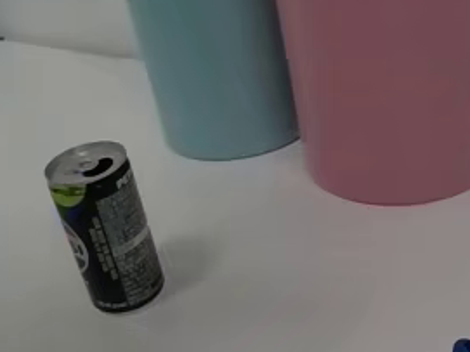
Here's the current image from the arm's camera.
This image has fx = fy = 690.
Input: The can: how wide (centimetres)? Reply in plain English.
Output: To grasp the can, the gripper must open about 4.9 centimetres.
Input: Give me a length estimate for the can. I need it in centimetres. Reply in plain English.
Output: The longest visible dimension of the can is 11.1 centimetres.
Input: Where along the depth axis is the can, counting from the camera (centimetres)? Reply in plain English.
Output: Seen from the camera, the can lies at a depth of 41.5 centimetres.
